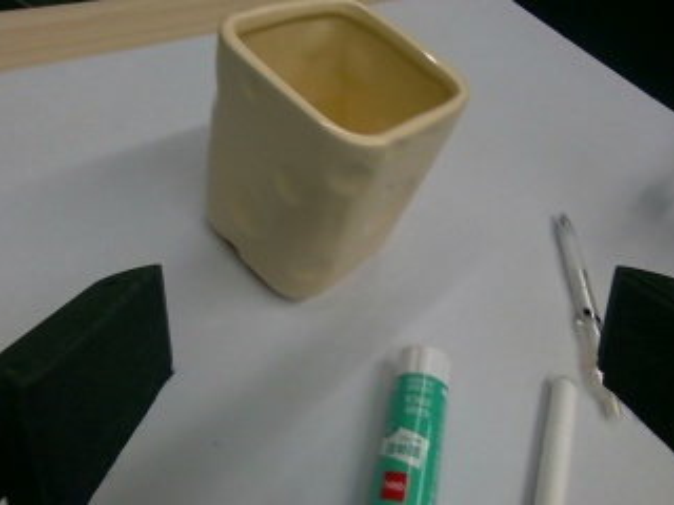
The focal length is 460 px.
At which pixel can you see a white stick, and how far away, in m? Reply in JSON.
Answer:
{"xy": [557, 442], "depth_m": 0.218}

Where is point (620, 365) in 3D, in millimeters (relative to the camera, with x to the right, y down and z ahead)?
(52, 21, 82)

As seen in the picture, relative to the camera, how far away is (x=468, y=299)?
27.0 centimetres

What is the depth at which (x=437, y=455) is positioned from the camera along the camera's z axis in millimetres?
188

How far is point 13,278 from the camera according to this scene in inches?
8.07

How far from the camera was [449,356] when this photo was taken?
24.4cm

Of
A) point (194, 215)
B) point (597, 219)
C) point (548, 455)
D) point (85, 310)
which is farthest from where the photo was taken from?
point (597, 219)

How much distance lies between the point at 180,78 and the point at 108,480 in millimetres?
249

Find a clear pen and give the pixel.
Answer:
(582,293)

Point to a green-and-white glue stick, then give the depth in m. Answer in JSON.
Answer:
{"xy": [411, 428], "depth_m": 0.189}

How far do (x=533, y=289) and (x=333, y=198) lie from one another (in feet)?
0.594

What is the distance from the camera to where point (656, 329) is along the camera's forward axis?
7.5cm

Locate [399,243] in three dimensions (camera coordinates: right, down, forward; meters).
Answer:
(0.038, -0.006, 0.281)

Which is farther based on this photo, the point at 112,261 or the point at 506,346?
the point at 506,346

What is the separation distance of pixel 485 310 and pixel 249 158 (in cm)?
16.6

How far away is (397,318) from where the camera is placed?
0.248m

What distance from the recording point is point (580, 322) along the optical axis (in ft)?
0.905

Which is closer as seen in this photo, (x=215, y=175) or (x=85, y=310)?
(x=85, y=310)

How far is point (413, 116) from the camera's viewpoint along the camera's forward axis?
8.67 inches

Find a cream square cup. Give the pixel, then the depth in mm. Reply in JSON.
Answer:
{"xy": [331, 135], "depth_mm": 150}

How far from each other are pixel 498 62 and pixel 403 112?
30.0 cm
